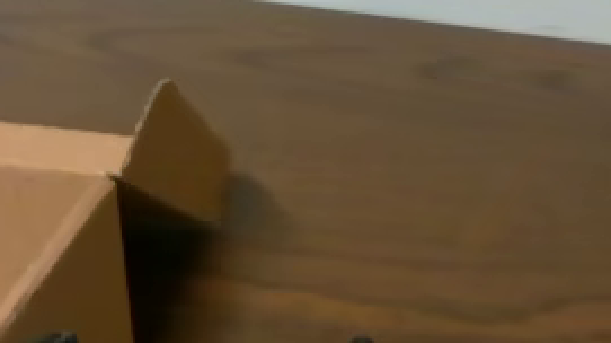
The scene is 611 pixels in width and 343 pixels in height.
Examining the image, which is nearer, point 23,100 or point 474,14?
point 23,100

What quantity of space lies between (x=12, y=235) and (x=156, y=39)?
1.004ft

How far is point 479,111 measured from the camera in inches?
19.30

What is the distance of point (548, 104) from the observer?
0.503 meters

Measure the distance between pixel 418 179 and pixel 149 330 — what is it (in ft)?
0.564

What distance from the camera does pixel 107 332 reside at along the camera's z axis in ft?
0.862

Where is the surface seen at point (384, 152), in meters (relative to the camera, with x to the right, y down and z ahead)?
(0.049, -0.012, 0.447)

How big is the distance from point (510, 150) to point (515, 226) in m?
0.079

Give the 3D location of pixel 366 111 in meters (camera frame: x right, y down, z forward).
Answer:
(0.042, -0.040, 0.484)

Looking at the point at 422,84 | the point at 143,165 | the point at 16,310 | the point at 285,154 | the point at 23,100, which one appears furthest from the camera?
the point at 422,84

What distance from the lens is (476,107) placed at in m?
0.496

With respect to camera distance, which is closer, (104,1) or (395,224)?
(395,224)

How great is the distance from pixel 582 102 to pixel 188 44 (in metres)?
0.292

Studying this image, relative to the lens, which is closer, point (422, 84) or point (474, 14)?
point (422, 84)

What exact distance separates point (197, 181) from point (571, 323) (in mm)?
183

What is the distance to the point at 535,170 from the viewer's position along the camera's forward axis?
435mm

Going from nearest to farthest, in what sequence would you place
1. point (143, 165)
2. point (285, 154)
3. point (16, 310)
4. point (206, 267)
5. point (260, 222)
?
point (16, 310)
point (143, 165)
point (206, 267)
point (260, 222)
point (285, 154)

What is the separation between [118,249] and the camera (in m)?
0.261

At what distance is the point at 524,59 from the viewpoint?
1.839 feet

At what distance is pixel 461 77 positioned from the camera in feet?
1.739

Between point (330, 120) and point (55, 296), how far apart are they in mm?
276

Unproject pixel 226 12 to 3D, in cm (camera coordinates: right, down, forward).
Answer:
(-6.1, -12.9, 60.1)

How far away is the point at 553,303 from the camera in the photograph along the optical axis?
1.126 ft
